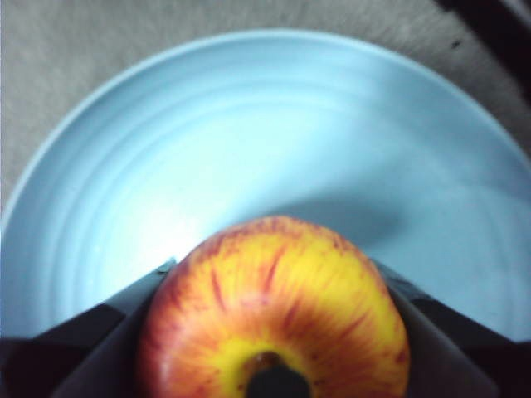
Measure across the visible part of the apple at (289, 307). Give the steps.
True span: about 5.6 cm
Edge pixels: (150, 307), (394, 307)
Span in the image = 394 - 150 = 244 px
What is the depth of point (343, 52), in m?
0.123
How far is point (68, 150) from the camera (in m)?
0.129
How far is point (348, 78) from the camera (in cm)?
12.9
